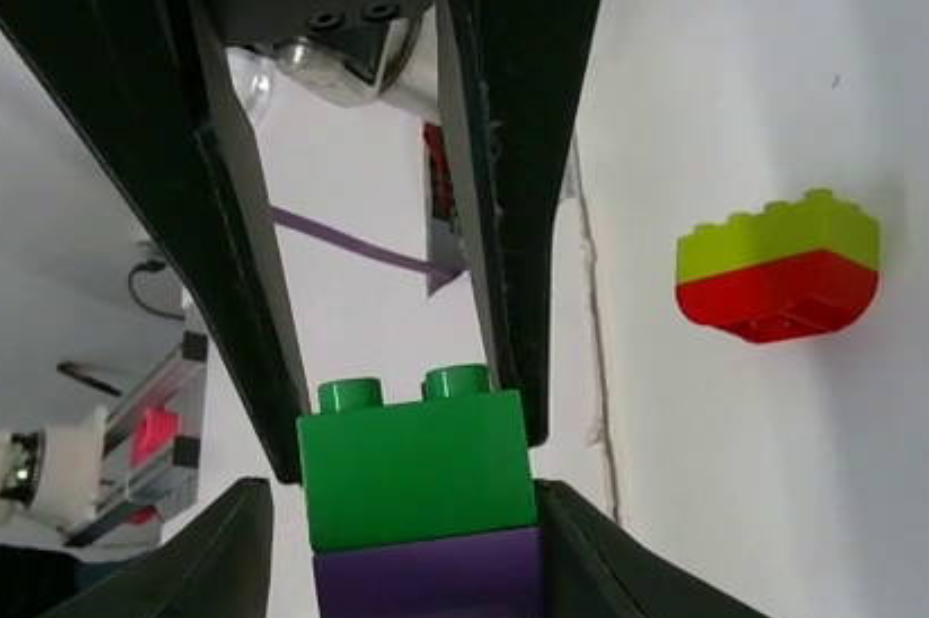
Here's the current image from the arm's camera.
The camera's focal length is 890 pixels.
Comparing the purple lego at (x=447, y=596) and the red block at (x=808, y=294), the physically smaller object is the purple lego.
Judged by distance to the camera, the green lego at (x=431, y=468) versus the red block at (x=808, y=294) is closer.
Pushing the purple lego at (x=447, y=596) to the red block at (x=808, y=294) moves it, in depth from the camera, farther
